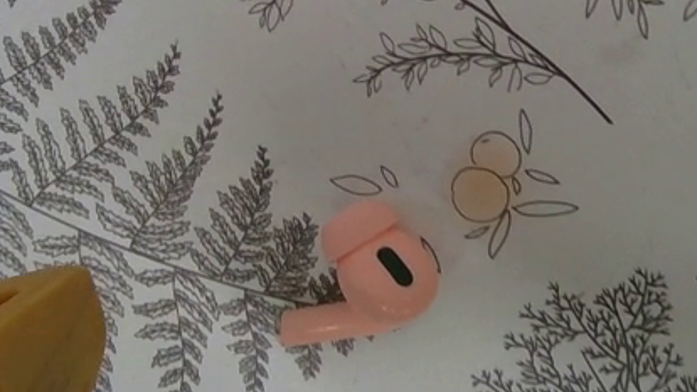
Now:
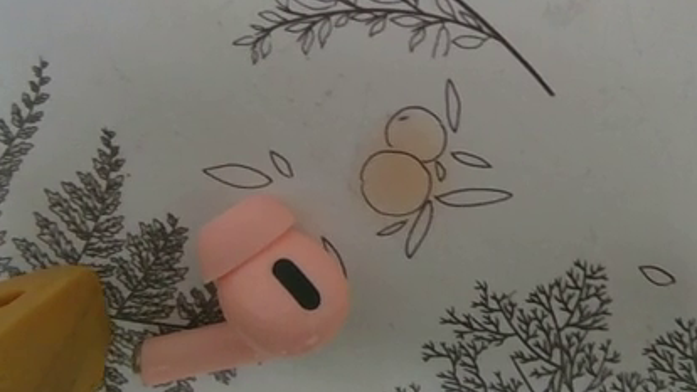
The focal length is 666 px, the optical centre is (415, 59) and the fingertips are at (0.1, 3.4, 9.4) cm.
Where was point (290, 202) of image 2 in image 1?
[395, 207]
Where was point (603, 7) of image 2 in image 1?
[653, 48]
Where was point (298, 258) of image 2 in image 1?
[398, 247]
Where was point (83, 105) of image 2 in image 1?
[245, 127]
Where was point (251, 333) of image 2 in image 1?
[361, 307]
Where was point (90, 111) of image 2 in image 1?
[250, 132]
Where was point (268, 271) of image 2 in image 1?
[373, 256]
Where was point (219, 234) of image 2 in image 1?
[337, 226]
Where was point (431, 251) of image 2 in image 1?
[510, 253]
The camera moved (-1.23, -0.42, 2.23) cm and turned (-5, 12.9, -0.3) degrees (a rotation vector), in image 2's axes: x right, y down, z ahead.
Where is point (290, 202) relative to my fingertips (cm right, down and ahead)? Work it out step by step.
In image 1: (395, 207)
Lens distortion: small
Corrected for the turn = (395, 207) rotated by (5, -12.9, 0.3) degrees = (242, 150)
Shift in y = 150 - 202 = -52 px
Pixels from centre = 150 - 59 = 91 px
Depth = (focal length * move down - pixels from centre * move ahead) / shift = (666 * (-0.42) - 91 * 2.23) / (-52) = (-279.72 - 202.93) / (-52) = -482.65 / (-52) = 9.3 cm
Right of the camera = (x - centre x) * depth / focal length = (290 - 415) * 9.3 / 666 = -1.7 cm
Down from the camera = (y - centre y) * depth / focal length = (202 - 59) * 9.3 / 666 = 2.0 cm
From the fingertips = (right, down, depth) - fingertips = (-1.7, 2.0, 9.3) - (0.1, 3.4, 9.4) = (-1.8, -1.4, -0.1) cm
Between the fingers? maybe
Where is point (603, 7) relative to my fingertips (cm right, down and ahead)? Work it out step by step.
In image 1: (653, 48)
Lens distortion: small
Corrected for the turn = (653, 48) rotated by (5, -12.9, 0.3) degrees = (495, -8)
Shift in x = 495 - 603 = -108 px
Pixels from centre = 495 - 415 = 80 px
Depth = (focal length * move right - pixels from centre * move ahead) / shift = (666 * (-1.23) - 80 * 2.23) / (-108) = (-819.18 - 178.4) / (-108) = -997.58 / (-108) = 9.2 cm
Right of the camera = (x - centre x) * depth / focal length = (603 - 415) * 9.2 / 666 = 2.6 cm
Down from the camera = (y - centre y) * depth / focal length = (7 - 59) * 9.2 / 666 = -0.7 cm
From the fingertips = (right, down, depth) - fingertips = (2.6, -0.7, 9.2) - (0.1, 3.4, 9.4) = (2.5, -4.1, -0.2) cm
Between the fingers? no
